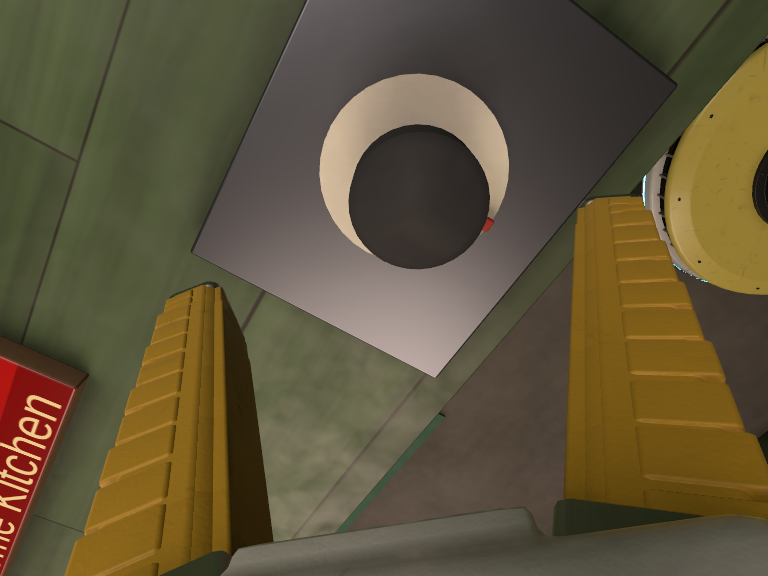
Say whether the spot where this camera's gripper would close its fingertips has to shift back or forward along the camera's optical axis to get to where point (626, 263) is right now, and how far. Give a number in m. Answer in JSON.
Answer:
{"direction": "back", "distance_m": 0.061}

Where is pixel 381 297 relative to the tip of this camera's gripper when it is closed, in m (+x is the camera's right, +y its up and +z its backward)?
(-0.007, -0.010, -0.129)

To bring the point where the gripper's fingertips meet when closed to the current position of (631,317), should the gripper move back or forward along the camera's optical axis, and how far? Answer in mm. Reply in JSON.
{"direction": "back", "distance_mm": 79}

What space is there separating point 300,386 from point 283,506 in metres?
0.134

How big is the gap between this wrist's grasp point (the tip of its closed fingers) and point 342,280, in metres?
0.128

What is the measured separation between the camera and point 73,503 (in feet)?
1.358

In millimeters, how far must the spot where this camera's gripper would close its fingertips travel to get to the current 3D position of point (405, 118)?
116

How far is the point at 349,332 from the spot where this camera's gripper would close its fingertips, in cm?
14.8

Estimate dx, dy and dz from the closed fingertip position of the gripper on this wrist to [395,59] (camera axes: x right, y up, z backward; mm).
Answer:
(0, 110, -68)

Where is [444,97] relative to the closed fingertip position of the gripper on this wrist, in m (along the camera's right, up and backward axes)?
(0.026, 0.093, -0.074)

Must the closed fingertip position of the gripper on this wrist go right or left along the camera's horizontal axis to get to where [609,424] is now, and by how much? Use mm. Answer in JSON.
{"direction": "right", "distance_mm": 28}

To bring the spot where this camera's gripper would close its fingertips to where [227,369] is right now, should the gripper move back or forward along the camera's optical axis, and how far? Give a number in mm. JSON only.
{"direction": "back", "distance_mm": 52}

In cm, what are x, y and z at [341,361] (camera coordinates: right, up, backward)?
(-3.1, -5.3, -34.2)

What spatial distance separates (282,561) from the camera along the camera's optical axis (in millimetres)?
55

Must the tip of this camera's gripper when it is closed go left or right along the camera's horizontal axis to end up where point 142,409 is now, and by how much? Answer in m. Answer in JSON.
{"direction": "left", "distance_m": 0.057}

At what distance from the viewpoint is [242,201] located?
0.887 ft

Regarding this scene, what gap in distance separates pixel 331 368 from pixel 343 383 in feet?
0.052

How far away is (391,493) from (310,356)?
127.4 centimetres

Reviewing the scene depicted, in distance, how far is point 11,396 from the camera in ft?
1.107

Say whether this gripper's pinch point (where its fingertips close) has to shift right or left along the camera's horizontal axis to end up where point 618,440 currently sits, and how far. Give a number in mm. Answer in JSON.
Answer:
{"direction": "right", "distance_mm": 27}
